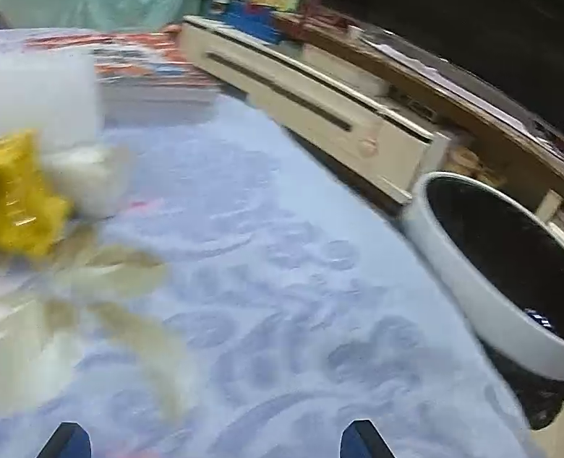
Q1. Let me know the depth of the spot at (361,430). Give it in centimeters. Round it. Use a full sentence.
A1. The spot at (361,430) lies at roughly 10 cm from the camera.

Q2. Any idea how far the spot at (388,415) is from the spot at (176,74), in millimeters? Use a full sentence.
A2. The segment joining the spot at (388,415) and the spot at (176,74) has a length of 335 mm.

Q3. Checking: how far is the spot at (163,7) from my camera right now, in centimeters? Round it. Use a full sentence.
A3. Measured from the camera, the spot at (163,7) is 170 cm away.

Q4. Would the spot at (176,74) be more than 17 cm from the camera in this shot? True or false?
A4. True.

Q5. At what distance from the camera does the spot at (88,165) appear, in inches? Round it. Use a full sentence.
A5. From where the picture was taken, the spot at (88,165) is about 9 in away.

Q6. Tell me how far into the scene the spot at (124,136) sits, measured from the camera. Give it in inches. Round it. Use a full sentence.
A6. From the lens, the spot at (124,136) is about 13 in away.

